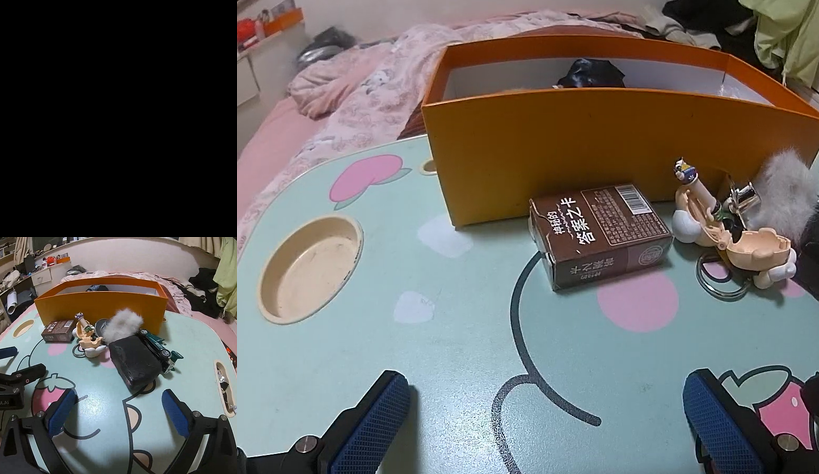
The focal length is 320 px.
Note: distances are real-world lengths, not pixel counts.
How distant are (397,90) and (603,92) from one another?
0.578 m

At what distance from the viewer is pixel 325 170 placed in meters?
0.222

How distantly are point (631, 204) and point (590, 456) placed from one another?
106 mm

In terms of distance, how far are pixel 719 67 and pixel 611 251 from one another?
0.741 feet

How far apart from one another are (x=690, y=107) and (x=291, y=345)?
0.703ft

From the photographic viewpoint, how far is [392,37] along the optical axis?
106.2 cm

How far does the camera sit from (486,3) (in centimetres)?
103.3

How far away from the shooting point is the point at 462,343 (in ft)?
0.392

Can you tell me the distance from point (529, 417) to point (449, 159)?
0.105m

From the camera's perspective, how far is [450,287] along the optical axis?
0.139 m

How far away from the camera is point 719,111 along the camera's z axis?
0.406ft

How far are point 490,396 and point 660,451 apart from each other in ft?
0.208

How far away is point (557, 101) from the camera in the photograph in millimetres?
119

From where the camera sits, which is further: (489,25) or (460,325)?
(489,25)

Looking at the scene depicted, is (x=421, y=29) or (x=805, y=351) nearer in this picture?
(x=805, y=351)

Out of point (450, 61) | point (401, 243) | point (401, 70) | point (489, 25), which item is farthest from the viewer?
point (489, 25)

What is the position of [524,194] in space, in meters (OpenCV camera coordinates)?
(-0.002, -0.020, 0.152)

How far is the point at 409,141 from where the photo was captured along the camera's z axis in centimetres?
23.3

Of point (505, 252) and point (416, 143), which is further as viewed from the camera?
point (416, 143)

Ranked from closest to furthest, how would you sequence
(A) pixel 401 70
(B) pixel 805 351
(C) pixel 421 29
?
(B) pixel 805 351 → (A) pixel 401 70 → (C) pixel 421 29

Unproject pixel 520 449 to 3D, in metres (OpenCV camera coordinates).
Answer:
(-0.004, 0.069, 0.090)

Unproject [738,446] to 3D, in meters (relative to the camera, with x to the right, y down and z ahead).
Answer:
(0.053, 0.051, 0.056)

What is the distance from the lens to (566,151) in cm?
13.7
